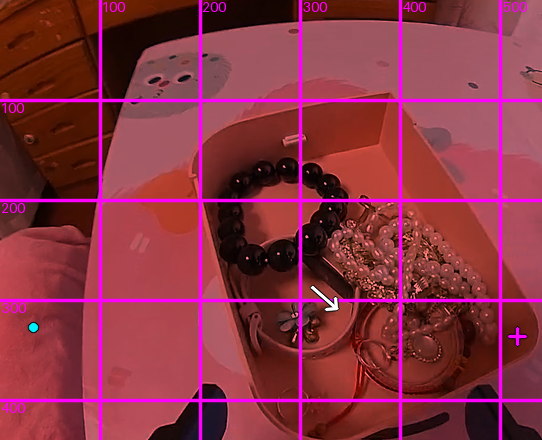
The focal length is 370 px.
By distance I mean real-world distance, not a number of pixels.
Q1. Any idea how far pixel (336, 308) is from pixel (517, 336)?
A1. 96 mm.

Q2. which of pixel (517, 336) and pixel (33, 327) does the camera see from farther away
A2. Pixel (33, 327).

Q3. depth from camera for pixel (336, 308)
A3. 190 mm.

